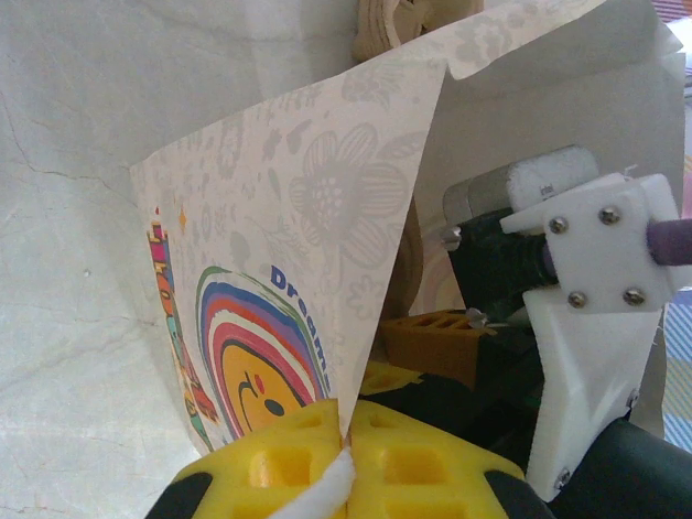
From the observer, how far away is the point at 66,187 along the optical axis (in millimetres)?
262

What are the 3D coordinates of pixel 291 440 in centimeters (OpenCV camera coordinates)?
(-0.9, 3.0, 7.2)

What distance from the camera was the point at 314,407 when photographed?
8.5 cm

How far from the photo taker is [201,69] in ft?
1.00

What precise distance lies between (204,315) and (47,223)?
147 millimetres

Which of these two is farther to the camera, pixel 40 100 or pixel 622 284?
pixel 40 100

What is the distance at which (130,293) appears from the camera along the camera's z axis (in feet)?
0.95

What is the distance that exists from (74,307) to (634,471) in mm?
294

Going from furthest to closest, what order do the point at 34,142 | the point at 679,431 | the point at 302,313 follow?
the point at 679,431, the point at 34,142, the point at 302,313

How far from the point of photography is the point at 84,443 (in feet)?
0.92

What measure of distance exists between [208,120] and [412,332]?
22.2 cm

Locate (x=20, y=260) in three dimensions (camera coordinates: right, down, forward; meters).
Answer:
(-0.193, 0.001, 0.251)

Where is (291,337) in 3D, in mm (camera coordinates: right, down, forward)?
(-16, 23, 129)

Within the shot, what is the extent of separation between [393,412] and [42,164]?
27.0 cm

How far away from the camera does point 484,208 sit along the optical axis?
9.9 centimetres

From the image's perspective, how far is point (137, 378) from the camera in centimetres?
29.7

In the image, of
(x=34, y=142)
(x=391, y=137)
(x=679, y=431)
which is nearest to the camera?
(x=391, y=137)

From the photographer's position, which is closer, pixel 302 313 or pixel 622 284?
pixel 622 284

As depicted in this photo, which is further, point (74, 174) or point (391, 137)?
point (74, 174)

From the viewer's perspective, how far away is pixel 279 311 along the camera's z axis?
0.13 meters

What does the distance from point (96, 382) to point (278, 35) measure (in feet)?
0.94

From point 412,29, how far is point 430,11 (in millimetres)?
21

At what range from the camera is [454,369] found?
170mm
